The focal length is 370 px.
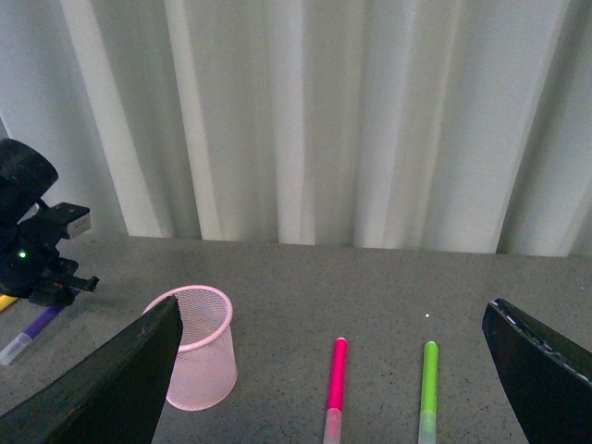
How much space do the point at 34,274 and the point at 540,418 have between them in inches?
17.62

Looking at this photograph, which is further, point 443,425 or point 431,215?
point 431,215

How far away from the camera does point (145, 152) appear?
606 mm

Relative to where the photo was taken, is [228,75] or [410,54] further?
[228,75]

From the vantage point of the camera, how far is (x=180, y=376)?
34.1 centimetres

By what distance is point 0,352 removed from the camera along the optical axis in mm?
447

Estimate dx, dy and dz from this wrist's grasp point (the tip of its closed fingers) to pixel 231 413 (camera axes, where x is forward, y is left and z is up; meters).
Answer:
(0.277, 0.074, -0.170)

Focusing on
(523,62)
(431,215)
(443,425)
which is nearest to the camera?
(443,425)

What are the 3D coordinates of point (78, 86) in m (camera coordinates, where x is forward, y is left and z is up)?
(0.583, 0.349, 0.224)

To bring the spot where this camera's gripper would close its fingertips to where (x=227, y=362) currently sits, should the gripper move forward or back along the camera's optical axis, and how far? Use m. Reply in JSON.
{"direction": "forward", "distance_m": 0.262}

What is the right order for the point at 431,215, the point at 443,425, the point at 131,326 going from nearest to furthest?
the point at 131,326
the point at 443,425
the point at 431,215

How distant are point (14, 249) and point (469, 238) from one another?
0.635 m

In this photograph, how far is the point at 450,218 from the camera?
628 mm

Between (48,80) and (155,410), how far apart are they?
2.132 feet

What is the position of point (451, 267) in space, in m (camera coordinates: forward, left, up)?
(0.589, -0.250, -0.066)

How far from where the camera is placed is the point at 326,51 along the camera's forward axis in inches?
20.35

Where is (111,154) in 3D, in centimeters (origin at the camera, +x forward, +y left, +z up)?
(60.3, 30.5, 12.0)

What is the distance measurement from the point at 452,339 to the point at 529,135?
31.4cm

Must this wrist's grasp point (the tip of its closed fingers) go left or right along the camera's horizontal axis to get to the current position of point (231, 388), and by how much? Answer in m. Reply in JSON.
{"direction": "left", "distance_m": 0.078}

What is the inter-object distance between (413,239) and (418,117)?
0.231 m

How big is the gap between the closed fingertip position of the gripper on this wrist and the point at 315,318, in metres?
0.407

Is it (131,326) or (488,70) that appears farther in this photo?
(488,70)

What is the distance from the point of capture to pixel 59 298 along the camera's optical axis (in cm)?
42.8

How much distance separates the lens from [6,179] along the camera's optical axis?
333 mm

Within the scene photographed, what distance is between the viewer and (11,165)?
0.339m

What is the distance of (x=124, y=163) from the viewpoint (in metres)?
0.607

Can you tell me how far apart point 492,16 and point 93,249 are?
70.4 cm
